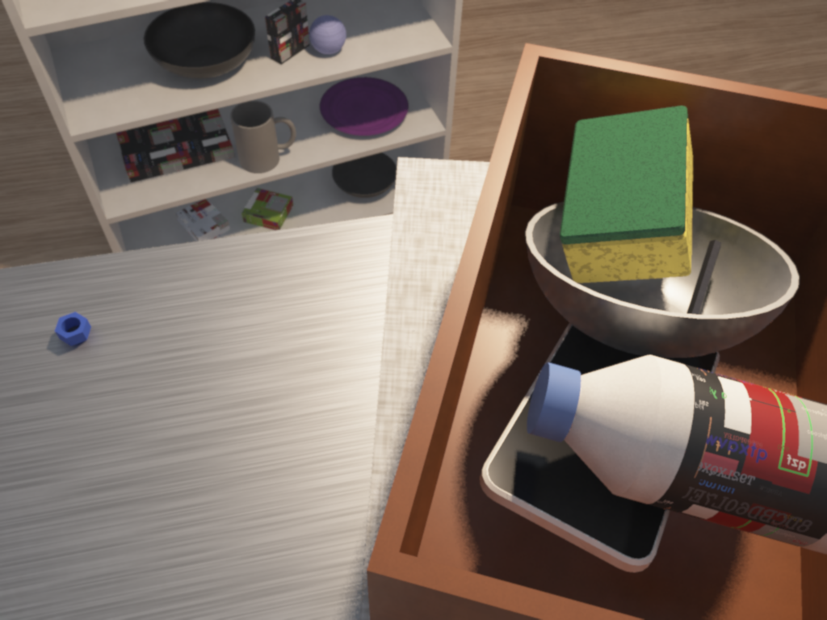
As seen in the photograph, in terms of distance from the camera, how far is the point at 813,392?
1.372 feet

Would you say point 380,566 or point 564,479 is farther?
point 564,479

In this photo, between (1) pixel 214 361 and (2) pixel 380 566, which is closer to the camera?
(2) pixel 380 566

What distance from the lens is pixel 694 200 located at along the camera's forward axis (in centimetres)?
47.7

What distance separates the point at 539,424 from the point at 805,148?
24.3 centimetres

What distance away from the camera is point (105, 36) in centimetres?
138.9

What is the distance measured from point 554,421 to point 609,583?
0.119m

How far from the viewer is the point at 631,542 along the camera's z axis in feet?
1.027

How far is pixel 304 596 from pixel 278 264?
0.672ft

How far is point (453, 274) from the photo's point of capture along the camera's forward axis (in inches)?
19.26

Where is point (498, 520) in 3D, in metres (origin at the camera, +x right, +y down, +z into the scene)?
(0.043, 0.106, 0.394)

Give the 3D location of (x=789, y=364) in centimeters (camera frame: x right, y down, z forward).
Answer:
(21.7, 3.2, 45.3)

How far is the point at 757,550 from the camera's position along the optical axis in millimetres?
389

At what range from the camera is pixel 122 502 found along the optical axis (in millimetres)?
397

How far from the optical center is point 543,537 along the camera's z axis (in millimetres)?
389

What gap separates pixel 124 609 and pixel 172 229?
136.7 cm

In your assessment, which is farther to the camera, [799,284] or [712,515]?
[799,284]
